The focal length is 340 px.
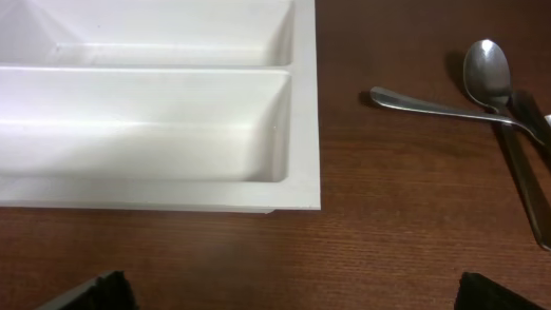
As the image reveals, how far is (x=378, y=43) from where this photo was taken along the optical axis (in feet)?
1.130

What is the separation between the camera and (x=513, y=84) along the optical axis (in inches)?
11.96

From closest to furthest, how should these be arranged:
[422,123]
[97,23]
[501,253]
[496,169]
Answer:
[501,253]
[496,169]
[422,123]
[97,23]

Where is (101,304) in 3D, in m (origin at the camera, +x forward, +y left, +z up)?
(0.083, 0.042, -0.036)

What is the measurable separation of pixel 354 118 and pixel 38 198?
221mm

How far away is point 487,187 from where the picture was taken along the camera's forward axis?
23.8cm

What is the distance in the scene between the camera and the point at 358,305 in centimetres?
19.3

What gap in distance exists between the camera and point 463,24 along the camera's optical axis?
0.365 m

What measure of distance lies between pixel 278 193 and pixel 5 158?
0.725 ft

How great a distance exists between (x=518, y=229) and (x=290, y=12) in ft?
0.802

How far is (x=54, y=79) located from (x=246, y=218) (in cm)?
17.4

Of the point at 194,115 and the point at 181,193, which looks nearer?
the point at 181,193

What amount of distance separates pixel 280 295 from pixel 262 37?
23.5 centimetres

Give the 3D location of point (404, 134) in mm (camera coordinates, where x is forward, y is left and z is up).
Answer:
(271, -104, 16)

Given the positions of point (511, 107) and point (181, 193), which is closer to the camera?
point (181, 193)

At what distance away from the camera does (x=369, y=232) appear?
0.723 ft

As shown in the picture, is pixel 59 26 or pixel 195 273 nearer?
pixel 195 273

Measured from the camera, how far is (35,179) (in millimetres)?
189

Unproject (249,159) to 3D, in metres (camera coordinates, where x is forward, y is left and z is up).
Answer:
(0.255, 0.019, -0.004)

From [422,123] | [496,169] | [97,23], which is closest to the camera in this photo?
[496,169]

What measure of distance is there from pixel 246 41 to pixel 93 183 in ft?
0.674

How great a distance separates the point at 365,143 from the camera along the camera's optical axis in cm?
26.6

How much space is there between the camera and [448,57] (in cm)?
32.9
